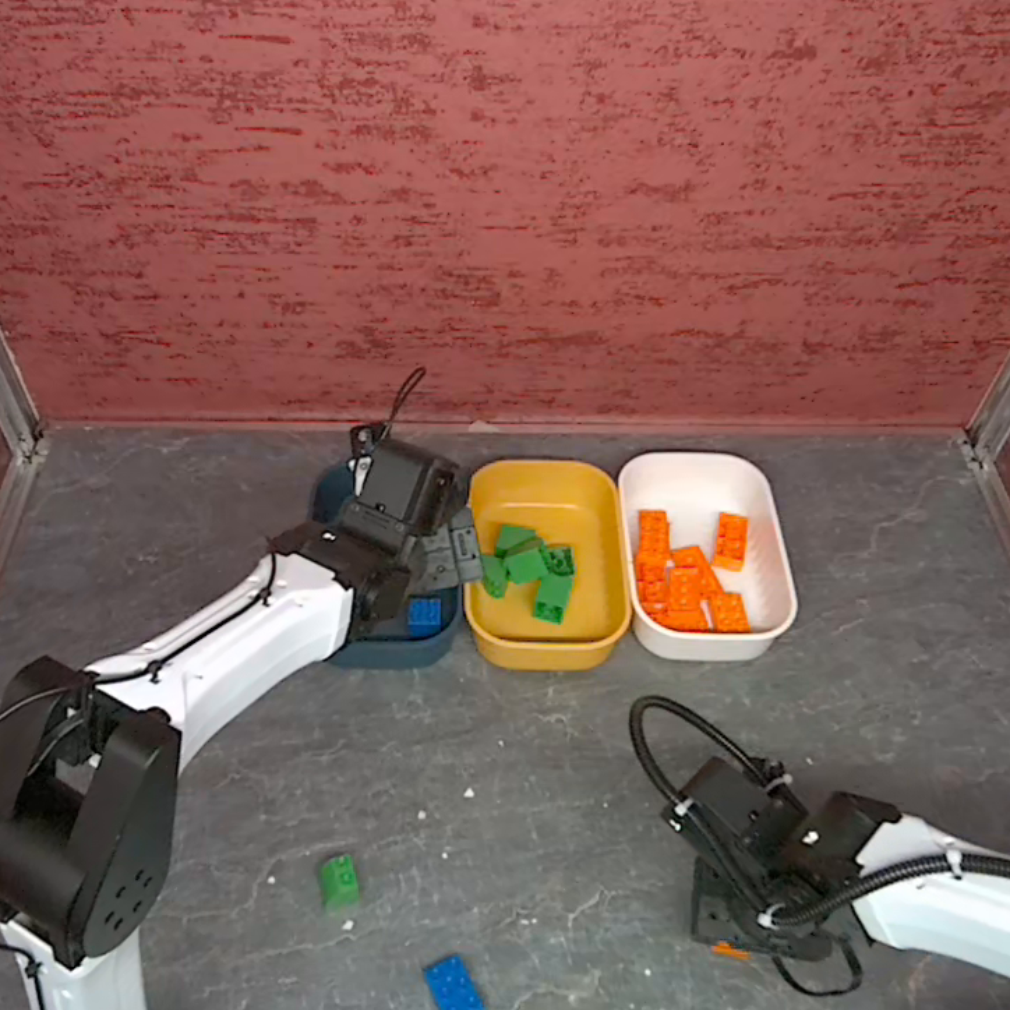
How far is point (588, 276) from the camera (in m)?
1.088
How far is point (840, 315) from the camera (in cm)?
113.4
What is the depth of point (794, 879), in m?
0.626
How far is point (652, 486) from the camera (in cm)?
112.3
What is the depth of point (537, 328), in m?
1.148
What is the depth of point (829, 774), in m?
0.967
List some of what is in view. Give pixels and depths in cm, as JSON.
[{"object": "orange long lego brick", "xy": [726, 613], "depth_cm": 104.6}, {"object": "white plastic bin", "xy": [696, 490], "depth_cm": 112.5}, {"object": "yellow plastic bin", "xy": [574, 505], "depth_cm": 113.9}, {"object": "teal plastic bin", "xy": [394, 629], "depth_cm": 102.0}]
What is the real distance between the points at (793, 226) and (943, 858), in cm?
68.9
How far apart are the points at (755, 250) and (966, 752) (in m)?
0.547
